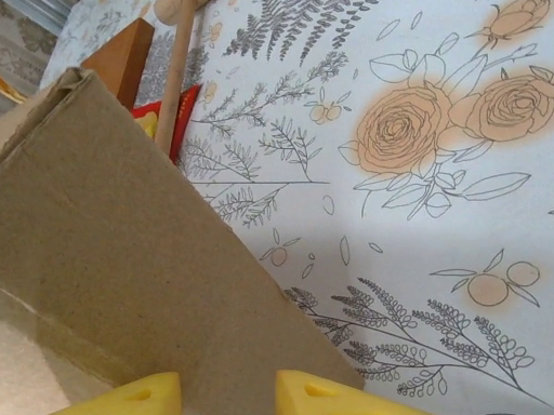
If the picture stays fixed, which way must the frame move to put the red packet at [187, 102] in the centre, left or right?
left
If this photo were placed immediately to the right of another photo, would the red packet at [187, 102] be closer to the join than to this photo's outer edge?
yes
